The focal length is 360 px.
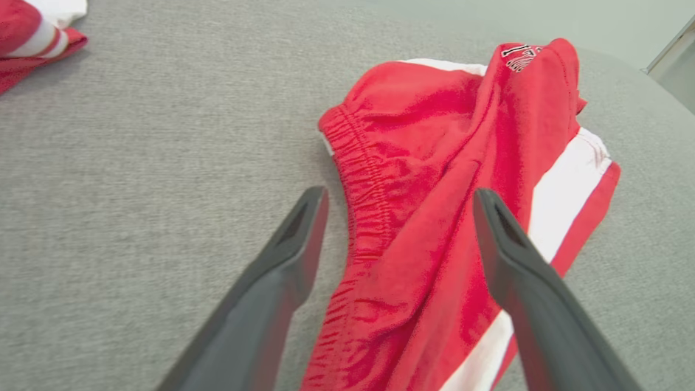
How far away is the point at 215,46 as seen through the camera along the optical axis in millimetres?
260

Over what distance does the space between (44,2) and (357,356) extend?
288 mm

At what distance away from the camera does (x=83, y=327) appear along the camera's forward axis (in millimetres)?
146

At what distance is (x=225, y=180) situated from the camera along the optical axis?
195 mm

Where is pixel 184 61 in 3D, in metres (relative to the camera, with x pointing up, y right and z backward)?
(0.088, -0.105, -0.242)

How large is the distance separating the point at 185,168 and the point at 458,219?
14.1 centimetres

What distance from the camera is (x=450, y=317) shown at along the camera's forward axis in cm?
15.4

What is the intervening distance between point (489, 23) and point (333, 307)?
82.4cm

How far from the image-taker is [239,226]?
182 mm

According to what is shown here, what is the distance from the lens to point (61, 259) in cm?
15.7

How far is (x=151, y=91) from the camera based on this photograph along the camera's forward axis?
0.219m

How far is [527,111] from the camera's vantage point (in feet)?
0.699

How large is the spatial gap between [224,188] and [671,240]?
0.337 m

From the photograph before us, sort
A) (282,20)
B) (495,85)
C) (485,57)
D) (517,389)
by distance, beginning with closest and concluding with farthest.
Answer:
(517,389)
(495,85)
(282,20)
(485,57)

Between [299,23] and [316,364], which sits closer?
[316,364]

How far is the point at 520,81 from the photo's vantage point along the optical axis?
225 millimetres

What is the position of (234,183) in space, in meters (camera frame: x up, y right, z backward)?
(0.007, -0.058, -0.195)

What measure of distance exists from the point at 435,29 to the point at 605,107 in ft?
0.706

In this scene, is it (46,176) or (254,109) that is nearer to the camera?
(46,176)

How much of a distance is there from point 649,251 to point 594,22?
858mm

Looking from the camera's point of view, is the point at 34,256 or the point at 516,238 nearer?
the point at 516,238

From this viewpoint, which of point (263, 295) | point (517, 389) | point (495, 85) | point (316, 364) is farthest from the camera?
point (495, 85)

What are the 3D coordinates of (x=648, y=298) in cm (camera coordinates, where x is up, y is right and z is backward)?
(-7.1, 20.6, -22.4)
